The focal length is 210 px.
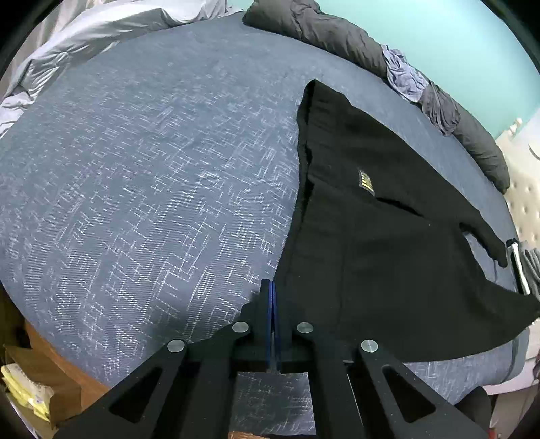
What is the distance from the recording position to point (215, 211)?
0.536ft

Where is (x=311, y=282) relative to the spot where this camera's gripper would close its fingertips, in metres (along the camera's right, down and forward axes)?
(0.033, 0.007, 0.027)

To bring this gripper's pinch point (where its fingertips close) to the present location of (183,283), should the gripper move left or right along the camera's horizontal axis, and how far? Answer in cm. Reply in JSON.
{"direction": "left", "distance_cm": 6.1}

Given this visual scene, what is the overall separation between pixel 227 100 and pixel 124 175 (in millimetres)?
172

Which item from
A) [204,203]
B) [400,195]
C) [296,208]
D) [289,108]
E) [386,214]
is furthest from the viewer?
[289,108]

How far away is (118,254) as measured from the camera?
12.4 centimetres

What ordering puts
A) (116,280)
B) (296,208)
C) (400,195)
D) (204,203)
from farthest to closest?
(400,195), (296,208), (204,203), (116,280)

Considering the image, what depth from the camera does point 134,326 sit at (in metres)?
0.109

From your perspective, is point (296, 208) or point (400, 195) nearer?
point (296, 208)

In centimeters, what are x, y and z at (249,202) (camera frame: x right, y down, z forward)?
(-1.8, -2.3, 17.8)

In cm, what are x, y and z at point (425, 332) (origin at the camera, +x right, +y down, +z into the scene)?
(17.5, 11.6, 16.2)

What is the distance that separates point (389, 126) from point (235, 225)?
44.1 centimetres

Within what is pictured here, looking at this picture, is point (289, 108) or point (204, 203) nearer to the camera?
point (204, 203)

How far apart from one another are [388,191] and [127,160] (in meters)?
0.302

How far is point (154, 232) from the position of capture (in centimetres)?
14.0

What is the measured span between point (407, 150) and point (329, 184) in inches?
8.29

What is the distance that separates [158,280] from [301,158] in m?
0.189

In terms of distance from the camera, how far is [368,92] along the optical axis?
461 millimetres

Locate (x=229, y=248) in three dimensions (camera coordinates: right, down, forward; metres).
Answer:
(-0.031, 0.015, 0.154)

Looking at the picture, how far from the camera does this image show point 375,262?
0.600 ft

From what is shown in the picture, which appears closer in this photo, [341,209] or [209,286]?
[209,286]

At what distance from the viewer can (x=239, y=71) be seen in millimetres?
295

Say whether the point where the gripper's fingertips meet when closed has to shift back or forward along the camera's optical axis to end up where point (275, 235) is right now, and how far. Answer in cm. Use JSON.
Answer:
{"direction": "forward", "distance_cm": 4.2}

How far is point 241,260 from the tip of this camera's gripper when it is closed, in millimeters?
33

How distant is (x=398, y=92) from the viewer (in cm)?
61.2

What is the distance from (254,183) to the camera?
18.9 centimetres

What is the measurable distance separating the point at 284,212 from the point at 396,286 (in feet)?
0.451
